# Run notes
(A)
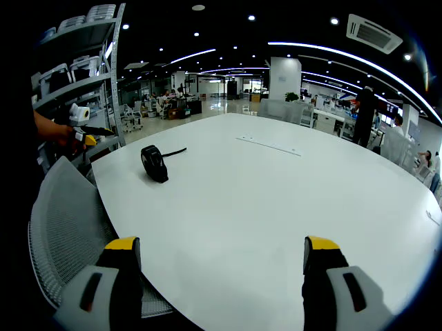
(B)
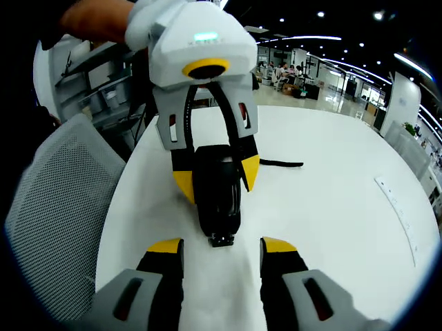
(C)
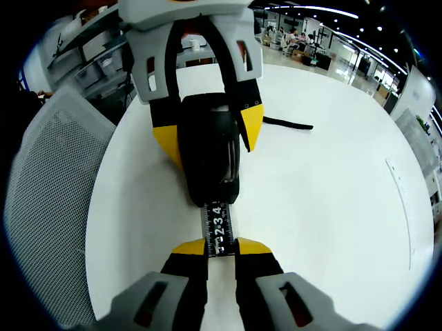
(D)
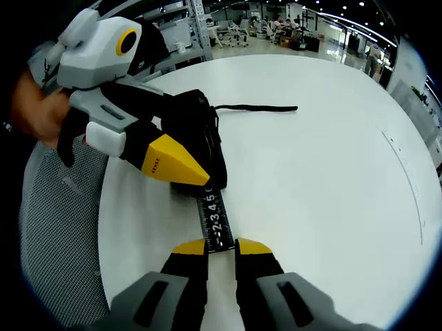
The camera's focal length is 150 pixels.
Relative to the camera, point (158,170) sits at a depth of 91 millimetres.
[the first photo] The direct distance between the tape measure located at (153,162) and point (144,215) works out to 146 millimetres.
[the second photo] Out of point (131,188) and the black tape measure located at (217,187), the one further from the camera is point (131,188).
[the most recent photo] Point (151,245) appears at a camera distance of 134 millimetres.
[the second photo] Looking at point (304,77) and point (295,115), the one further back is point (304,77).
